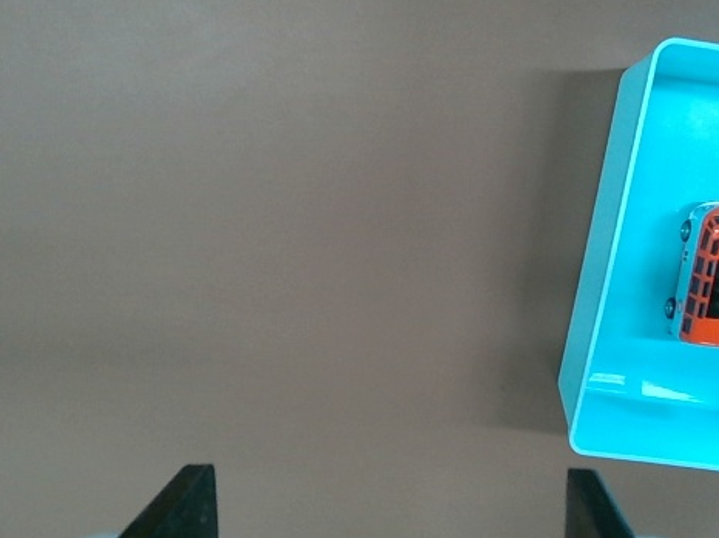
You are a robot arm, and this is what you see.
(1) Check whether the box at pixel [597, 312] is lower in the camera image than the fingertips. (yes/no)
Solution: No
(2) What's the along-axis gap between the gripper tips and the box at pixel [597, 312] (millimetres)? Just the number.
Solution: 288
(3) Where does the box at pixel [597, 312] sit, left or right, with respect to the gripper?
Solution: right
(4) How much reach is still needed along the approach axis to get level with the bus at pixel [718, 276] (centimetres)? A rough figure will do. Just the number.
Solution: 33
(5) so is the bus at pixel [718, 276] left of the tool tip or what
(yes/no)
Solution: No
